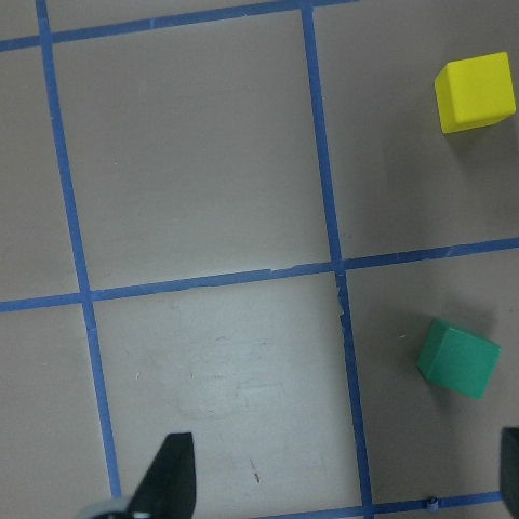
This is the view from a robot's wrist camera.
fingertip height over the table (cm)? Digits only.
30.9

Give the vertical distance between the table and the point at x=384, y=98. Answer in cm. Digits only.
0.0

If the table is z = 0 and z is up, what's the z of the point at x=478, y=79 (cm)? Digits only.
4.9

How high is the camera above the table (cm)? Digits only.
46.4

